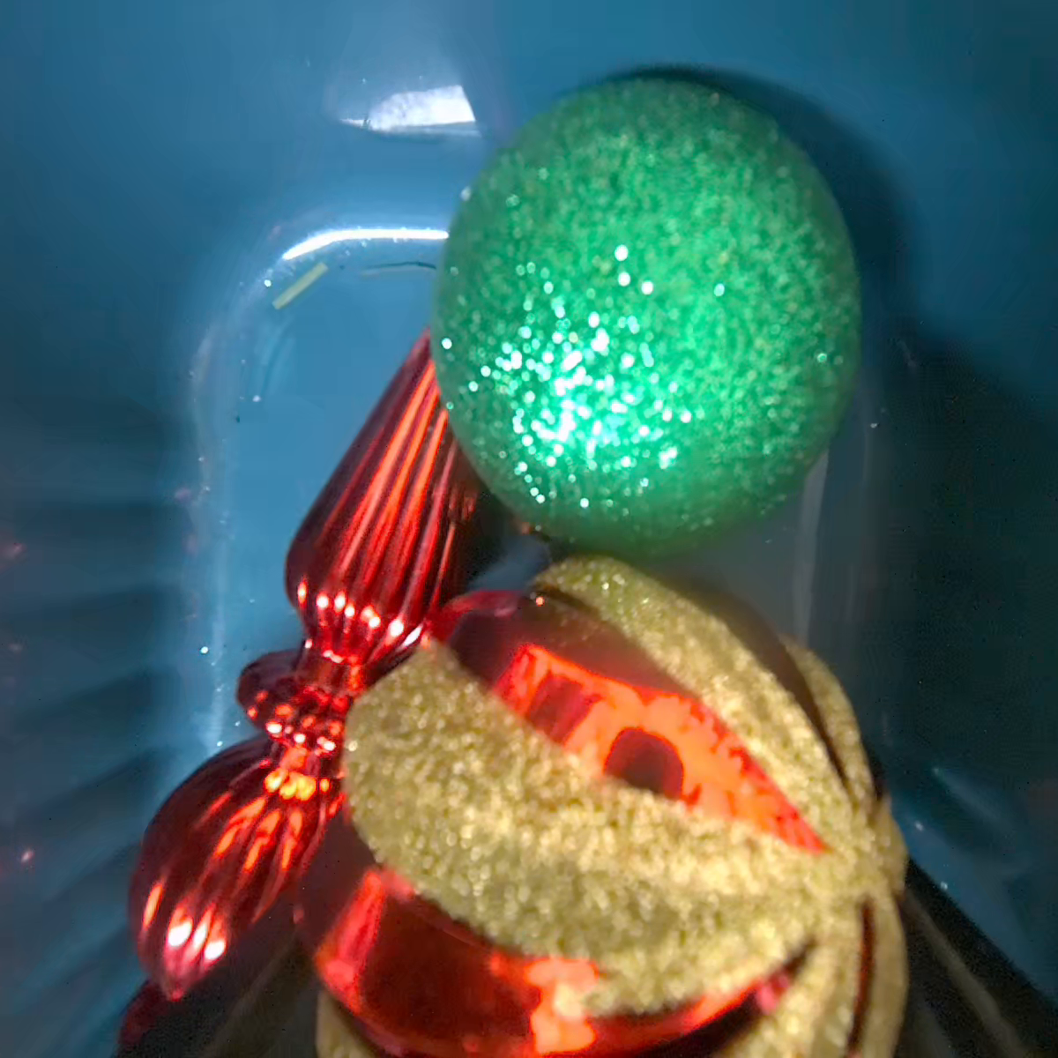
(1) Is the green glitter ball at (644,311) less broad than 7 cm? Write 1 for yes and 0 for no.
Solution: 1
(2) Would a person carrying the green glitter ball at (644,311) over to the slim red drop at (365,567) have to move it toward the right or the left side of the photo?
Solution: left
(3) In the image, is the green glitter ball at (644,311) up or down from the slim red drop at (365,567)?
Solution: up
